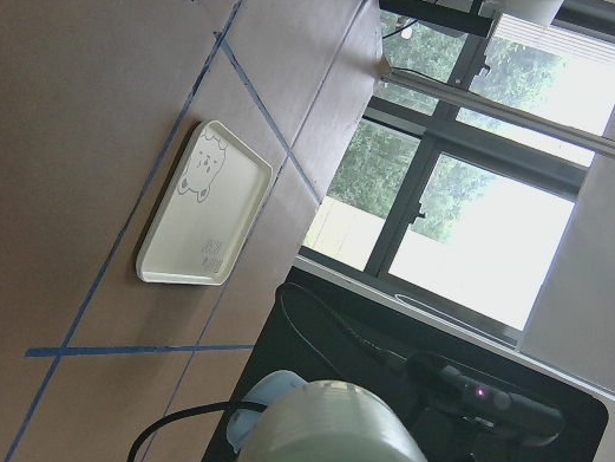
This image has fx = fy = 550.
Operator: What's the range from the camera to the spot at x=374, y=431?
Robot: About 15.5 centimeters.
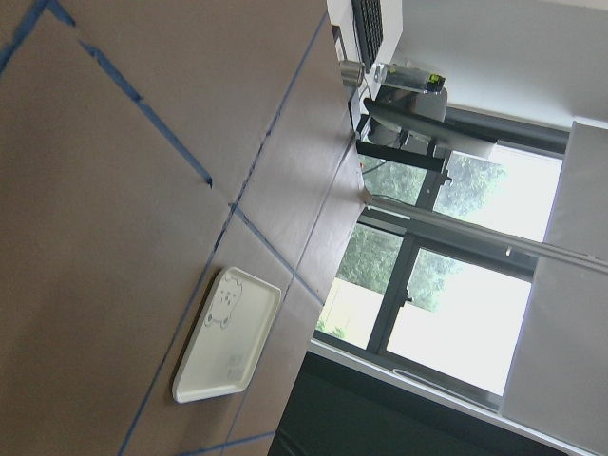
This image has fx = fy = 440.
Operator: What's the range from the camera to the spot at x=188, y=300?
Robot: About 64.9 centimeters.
